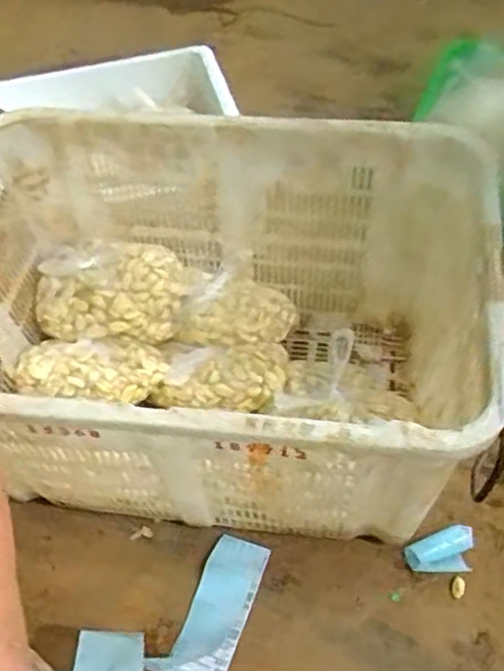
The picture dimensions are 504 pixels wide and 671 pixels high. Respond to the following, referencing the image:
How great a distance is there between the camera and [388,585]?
875 millimetres

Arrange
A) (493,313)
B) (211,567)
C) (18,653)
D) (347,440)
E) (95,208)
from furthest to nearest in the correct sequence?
(95,208), (211,567), (493,313), (347,440), (18,653)

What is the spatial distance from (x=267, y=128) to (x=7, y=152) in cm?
37.2

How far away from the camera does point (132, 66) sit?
1.439 meters

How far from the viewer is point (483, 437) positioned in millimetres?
597

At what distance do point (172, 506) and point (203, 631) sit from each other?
6.53 inches

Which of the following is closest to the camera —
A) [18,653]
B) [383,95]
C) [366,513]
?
[18,653]

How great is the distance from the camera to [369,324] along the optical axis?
1.139m

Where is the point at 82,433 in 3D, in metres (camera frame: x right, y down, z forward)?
(-0.181, 0.105, 0.710)

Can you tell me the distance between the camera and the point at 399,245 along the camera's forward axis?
98.7 centimetres

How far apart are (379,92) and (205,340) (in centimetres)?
98.1

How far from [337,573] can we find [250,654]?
0.159 metres

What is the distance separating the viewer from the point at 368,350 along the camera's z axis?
113.1 centimetres

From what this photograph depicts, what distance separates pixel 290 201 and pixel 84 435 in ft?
1.601

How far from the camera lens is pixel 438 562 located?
2.884ft

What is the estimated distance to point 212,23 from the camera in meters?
2.147

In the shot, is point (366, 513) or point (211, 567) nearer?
point (366, 513)

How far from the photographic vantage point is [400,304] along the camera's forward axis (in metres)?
1.072

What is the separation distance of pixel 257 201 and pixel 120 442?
47.7 cm

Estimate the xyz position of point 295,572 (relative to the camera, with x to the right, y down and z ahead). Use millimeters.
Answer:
(61, 328, 906)

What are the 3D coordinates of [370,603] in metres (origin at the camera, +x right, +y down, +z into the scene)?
(0.158, 0.356, 0.868)

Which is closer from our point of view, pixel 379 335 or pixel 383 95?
pixel 379 335

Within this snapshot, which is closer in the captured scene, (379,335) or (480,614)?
(480,614)
